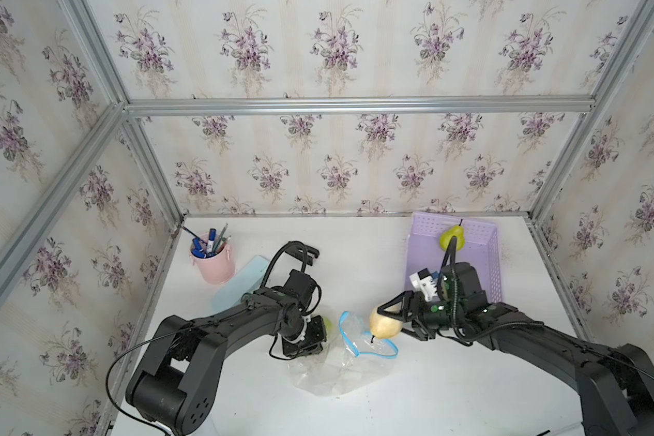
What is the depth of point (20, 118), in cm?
67.4
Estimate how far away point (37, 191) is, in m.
0.72
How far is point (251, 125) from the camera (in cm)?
103.5
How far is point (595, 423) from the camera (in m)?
0.46
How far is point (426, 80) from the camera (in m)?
0.95
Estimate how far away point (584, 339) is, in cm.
99.6
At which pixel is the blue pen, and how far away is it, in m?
(212, 232), 1.017 m
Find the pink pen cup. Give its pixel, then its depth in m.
(217, 268), 1.028 m
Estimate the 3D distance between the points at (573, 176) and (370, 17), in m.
0.73
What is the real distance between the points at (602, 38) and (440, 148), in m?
0.44
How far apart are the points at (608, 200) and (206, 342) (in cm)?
102.6
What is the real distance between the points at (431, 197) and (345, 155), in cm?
32.2
